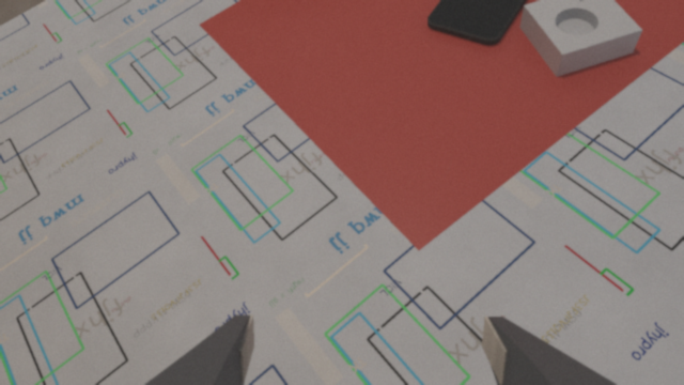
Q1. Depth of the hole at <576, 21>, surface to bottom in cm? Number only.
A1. 1.1

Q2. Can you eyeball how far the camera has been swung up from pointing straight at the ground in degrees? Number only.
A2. 33

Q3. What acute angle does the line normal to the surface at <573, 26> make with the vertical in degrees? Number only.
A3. 0

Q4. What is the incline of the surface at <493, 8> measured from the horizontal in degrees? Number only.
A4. 0

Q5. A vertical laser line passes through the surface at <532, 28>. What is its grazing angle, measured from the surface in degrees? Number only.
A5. 0

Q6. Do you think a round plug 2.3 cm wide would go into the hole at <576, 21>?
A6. yes

